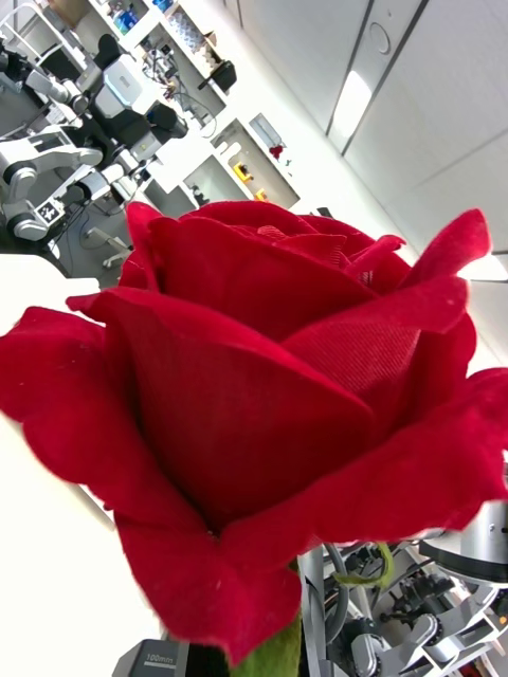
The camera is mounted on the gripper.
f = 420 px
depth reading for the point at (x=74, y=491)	0.54 metres
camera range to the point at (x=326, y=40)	3.78 metres
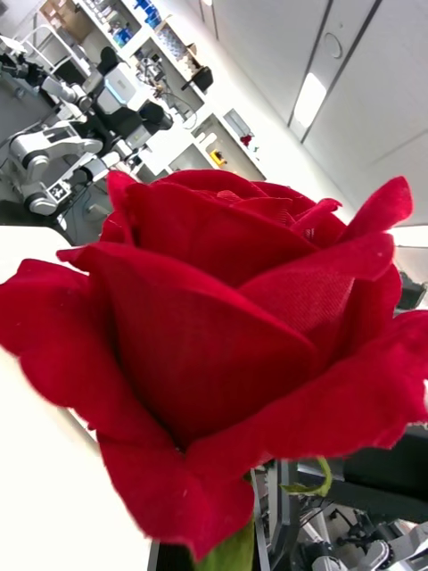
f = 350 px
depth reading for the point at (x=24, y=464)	0.43 metres
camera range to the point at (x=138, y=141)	1.97 metres
